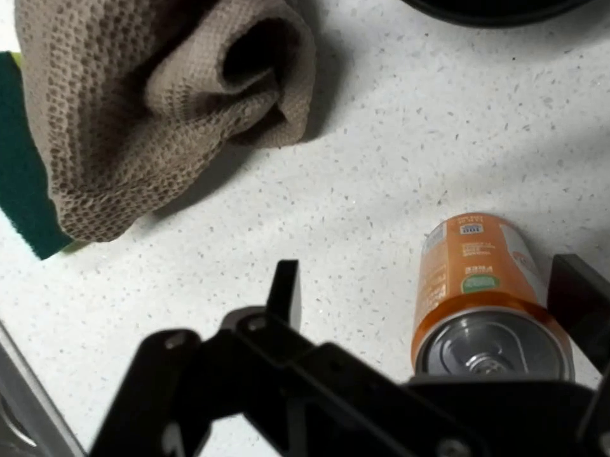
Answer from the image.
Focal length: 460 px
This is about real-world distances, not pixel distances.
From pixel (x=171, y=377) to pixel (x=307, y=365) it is 28 mm.
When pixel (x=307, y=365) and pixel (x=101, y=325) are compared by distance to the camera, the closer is pixel (x=307, y=365).
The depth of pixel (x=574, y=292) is 137 mm.
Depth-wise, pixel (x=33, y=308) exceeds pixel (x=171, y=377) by 261 mm.
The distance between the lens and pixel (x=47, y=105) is 220 mm.
